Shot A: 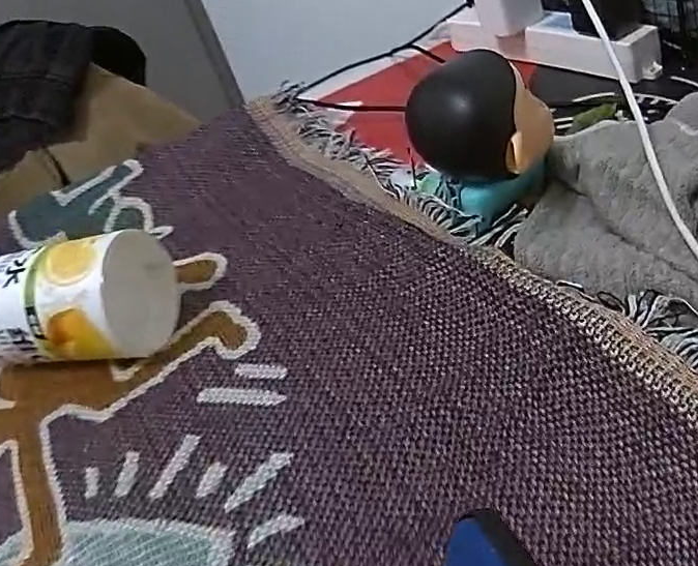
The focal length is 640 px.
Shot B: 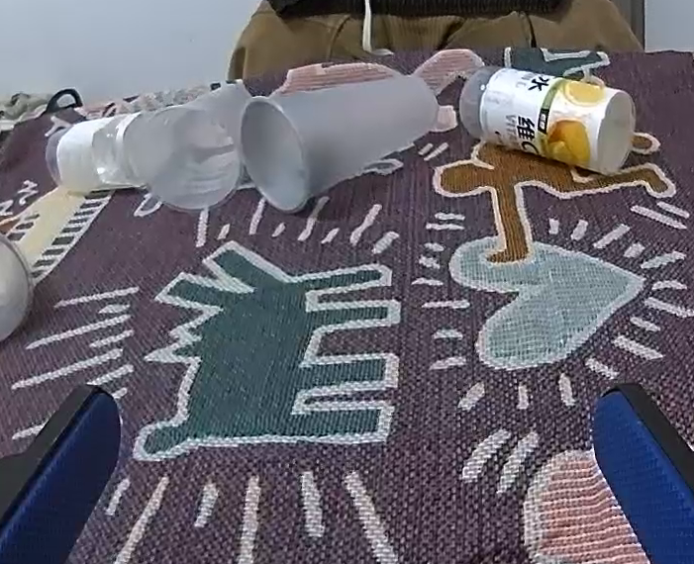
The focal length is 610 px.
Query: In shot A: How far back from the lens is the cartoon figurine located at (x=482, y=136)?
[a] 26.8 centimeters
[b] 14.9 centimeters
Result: a
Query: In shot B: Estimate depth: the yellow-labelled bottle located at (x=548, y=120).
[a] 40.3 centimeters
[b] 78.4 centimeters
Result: a
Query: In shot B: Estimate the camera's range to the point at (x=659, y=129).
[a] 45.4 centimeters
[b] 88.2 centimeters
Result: a
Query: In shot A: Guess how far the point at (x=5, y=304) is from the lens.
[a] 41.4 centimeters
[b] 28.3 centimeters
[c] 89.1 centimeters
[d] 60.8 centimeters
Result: b
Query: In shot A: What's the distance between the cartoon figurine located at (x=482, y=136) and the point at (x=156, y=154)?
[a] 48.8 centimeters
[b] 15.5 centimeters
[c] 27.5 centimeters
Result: c
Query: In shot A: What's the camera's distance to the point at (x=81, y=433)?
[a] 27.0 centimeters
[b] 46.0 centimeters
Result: a
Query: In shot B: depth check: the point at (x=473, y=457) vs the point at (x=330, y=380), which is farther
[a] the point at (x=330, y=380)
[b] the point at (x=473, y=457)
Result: a
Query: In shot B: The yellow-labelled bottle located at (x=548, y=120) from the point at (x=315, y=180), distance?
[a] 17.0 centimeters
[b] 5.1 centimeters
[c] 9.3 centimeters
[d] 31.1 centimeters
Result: a
